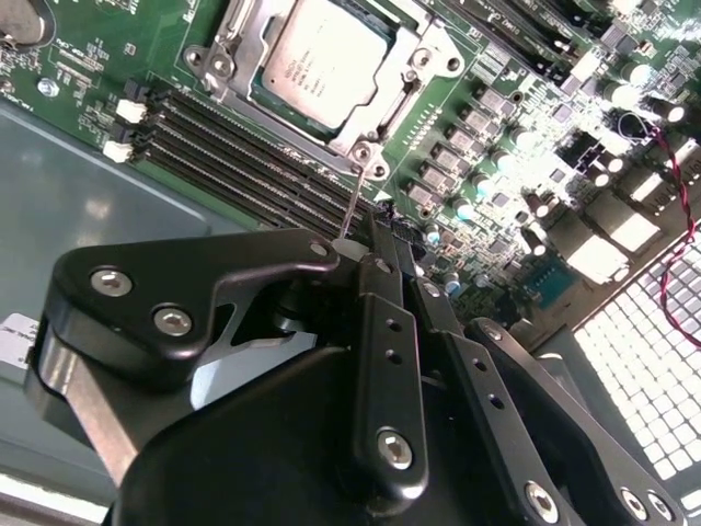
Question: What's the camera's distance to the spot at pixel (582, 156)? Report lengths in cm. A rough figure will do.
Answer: It's roughly 19 cm from the lens.

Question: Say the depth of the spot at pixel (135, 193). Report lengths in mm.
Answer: About 207 mm from the camera.

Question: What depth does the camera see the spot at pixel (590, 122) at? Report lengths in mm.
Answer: The depth is 192 mm.

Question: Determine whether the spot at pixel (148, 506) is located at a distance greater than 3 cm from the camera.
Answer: yes

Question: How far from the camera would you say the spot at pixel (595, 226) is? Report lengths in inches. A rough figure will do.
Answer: Somewhere near 8 in.

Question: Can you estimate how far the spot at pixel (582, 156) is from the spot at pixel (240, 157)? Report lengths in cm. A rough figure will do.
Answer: approx 15 cm

